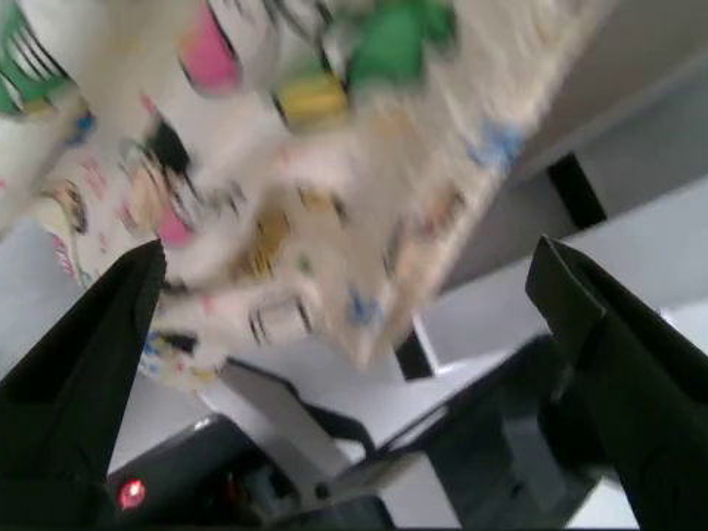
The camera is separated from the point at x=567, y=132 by 121.1 cm.
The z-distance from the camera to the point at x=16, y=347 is 66.6 cm.
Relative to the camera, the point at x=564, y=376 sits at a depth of 44.2 cm.
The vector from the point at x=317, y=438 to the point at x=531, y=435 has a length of 28.5 cm.
